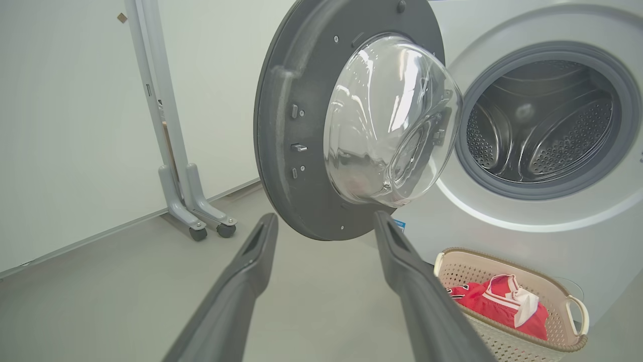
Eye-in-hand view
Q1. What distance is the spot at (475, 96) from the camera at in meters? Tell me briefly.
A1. Looks like 0.543 meters.

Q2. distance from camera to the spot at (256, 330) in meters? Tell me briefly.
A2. Approximately 0.496 meters.

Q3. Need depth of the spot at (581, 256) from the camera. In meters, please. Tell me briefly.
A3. 0.509 meters or so.

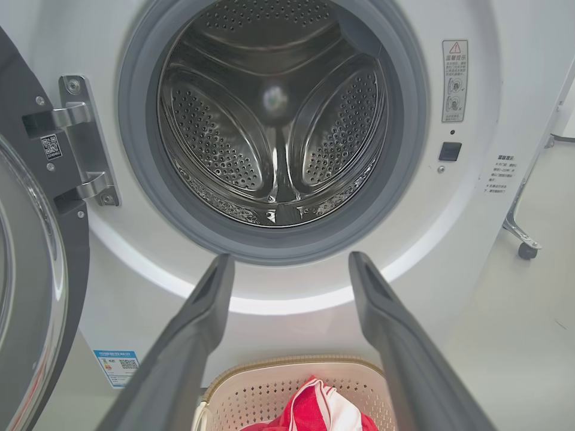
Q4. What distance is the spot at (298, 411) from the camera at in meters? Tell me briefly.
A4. Looks like 0.399 meters.

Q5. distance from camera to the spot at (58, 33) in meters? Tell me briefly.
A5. Approximately 0.256 meters.

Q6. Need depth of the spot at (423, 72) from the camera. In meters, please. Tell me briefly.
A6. 0.292 meters or so.

